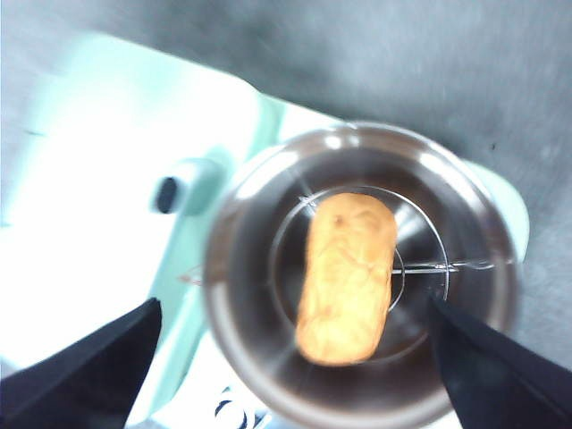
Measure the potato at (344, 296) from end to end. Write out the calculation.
True size ≈ 8.7 cm
Edges: (336, 364), (358, 194)
Apparent size = sqrt((358 - 336)^2 + (364 - 194)^2) = 171 px
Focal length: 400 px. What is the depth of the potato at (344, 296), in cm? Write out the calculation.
Depth = focal length * true size / apparent size = 400 * 8.7 / 171 = 20.4 cm
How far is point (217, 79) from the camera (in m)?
0.270
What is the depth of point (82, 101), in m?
0.296
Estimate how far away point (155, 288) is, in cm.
24.5
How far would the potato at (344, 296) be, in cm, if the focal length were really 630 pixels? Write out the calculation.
Depth = focal length * true size / apparent size = 630 * 8.7 / 171 = 32.1 cm
